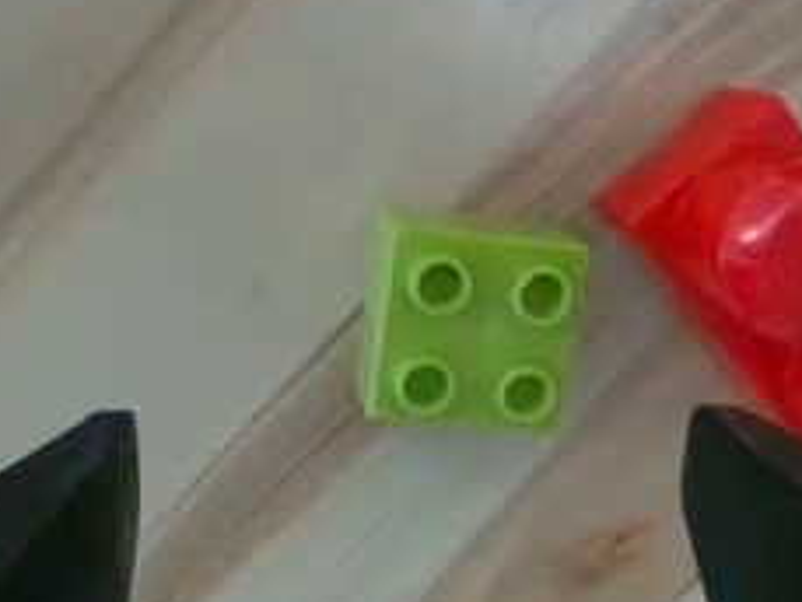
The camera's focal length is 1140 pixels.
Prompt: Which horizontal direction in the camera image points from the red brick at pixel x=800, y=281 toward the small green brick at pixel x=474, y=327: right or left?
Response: Left

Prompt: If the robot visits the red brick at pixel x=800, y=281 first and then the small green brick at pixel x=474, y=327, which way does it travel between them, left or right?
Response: Left

